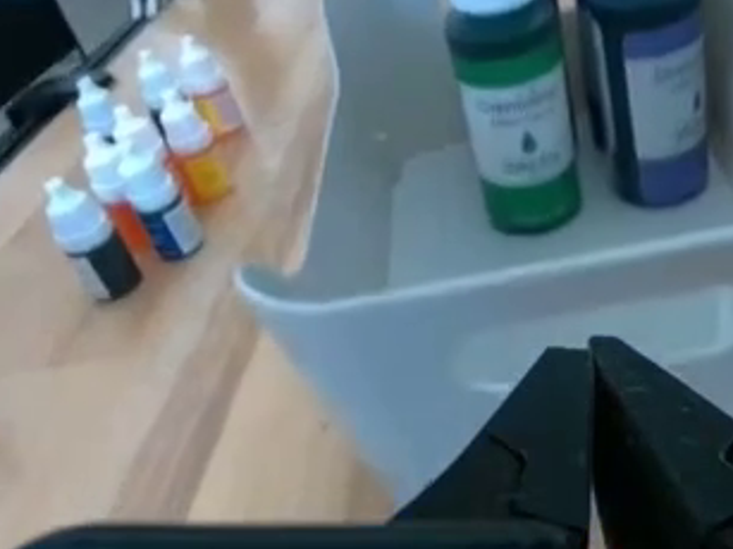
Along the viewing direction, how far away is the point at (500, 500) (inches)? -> Around 2.4 in.
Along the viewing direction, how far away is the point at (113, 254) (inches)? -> Around 12.0 in.
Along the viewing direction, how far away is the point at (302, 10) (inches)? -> Around 20.3 in.
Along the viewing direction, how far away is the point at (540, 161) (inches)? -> Around 9.7 in.
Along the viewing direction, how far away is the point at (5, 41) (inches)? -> Around 114.7 in.
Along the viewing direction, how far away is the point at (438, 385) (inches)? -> Around 6.0 in.
